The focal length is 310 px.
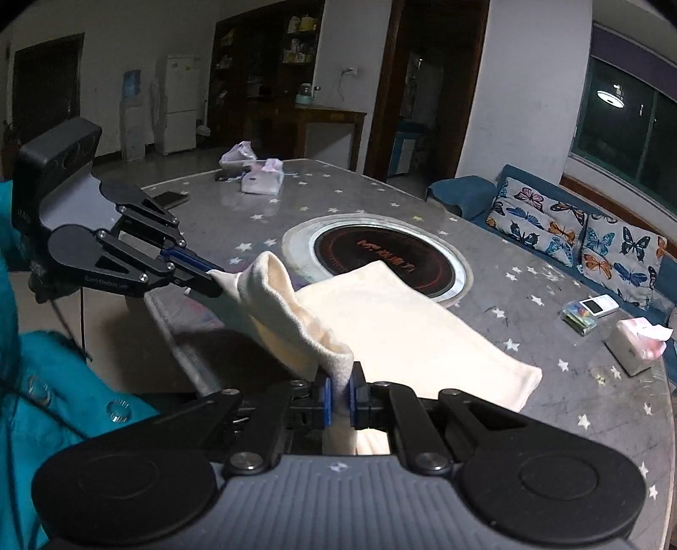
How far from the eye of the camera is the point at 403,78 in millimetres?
2323

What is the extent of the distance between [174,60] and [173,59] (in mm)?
27

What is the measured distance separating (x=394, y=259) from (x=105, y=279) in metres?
0.43

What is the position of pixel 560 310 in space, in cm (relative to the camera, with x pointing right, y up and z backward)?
(39.3, -3.2, -45.4)

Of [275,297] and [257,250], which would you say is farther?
[257,250]

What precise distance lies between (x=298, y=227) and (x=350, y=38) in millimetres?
2770

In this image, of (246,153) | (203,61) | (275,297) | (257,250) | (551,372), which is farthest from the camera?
(203,61)

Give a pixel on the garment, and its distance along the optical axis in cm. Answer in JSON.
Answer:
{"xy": [406, 334], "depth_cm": 35.3}

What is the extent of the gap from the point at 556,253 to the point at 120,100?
502.9 cm

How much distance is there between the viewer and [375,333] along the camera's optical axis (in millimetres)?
349

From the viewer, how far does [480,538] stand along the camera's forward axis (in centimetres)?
3.4

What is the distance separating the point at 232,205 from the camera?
60.5 centimetres

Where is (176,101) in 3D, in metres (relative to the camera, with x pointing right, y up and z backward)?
(-2.183, 2.576, -3.235)

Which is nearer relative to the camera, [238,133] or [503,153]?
[503,153]

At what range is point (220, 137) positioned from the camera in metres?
3.79

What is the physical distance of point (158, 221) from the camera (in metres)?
0.24

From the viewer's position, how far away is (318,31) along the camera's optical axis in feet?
7.74

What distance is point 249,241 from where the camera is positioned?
491 mm
